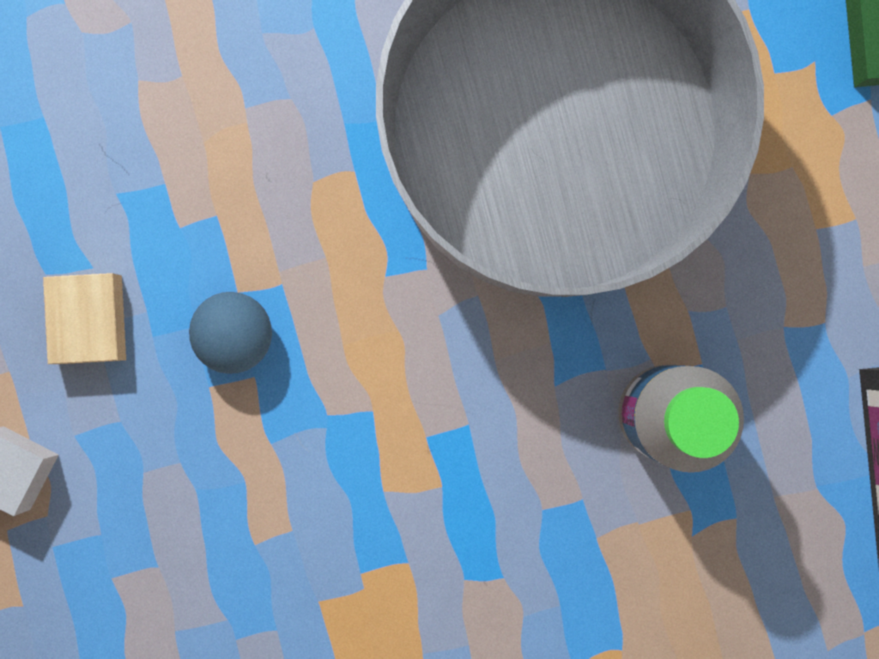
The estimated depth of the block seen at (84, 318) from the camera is 0.753 metres.
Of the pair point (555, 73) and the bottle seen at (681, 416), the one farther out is point (555, 73).
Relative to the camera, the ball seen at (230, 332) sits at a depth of 0.736 metres.
